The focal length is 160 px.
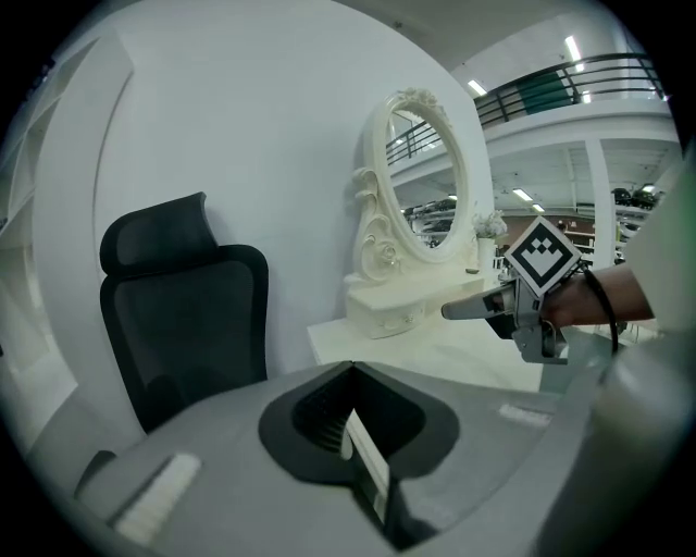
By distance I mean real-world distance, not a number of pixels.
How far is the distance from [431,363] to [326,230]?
1.424 feet

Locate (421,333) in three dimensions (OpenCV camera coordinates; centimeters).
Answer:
(18.2, 13.4, 38.2)

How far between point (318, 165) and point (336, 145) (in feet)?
0.320

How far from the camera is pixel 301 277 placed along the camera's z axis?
47.3 centimetres

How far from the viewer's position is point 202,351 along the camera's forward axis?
0.936 feet

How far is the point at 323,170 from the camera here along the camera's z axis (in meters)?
0.437

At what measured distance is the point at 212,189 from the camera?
1.113ft

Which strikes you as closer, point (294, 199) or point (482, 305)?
point (482, 305)

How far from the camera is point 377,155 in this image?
391mm

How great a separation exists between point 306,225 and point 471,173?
78.8 centimetres

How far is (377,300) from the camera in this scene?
0.375m

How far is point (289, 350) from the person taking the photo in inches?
19.03

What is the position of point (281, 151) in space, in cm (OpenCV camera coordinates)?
(-19.5, -37.0, 38.2)

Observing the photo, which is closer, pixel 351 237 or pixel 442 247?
pixel 351 237

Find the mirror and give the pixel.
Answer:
[424,180]

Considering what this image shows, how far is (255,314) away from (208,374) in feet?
0.636

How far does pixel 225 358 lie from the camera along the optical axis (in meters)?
0.303

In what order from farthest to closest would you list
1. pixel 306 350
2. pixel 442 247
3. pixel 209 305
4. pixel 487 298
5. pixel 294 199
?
pixel 442 247, pixel 306 350, pixel 294 199, pixel 209 305, pixel 487 298
